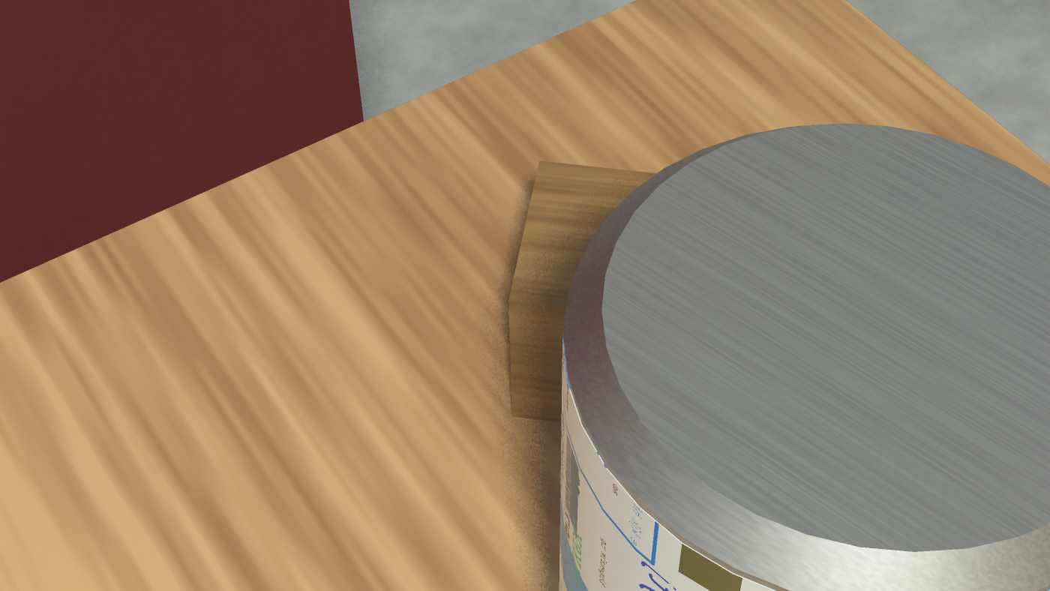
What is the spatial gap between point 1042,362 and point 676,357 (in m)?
0.038

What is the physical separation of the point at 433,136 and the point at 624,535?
0.207m

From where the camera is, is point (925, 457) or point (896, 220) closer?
point (925, 457)

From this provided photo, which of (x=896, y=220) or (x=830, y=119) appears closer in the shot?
(x=896, y=220)

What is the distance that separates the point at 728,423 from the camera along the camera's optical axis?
0.155 m

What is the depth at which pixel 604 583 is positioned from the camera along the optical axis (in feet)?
0.572

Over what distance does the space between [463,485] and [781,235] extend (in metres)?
0.137

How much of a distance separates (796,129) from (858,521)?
0.176 ft

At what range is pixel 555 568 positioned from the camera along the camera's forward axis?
0.284m

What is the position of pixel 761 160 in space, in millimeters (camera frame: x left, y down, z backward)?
(-27, -16, -179)

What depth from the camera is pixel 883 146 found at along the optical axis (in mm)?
181

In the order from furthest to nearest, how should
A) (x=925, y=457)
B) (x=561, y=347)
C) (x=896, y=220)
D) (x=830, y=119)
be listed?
(x=830, y=119)
(x=561, y=347)
(x=896, y=220)
(x=925, y=457)

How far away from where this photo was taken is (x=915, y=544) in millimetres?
146

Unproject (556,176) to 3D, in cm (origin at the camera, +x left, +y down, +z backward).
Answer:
(-0.6, -2.3, -29.9)

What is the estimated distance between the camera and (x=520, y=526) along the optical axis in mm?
290

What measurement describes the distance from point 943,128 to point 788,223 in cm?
19.8

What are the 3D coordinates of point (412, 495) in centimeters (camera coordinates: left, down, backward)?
(2.1, 3.8, -29.4)

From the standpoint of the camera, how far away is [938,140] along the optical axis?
18.1 cm

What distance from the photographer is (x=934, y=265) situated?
0.553 feet

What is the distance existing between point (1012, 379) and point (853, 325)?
0.017 metres

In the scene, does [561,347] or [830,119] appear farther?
[830,119]

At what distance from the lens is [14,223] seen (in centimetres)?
70.6

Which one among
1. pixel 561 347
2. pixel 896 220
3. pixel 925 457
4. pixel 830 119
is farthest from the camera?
pixel 830 119
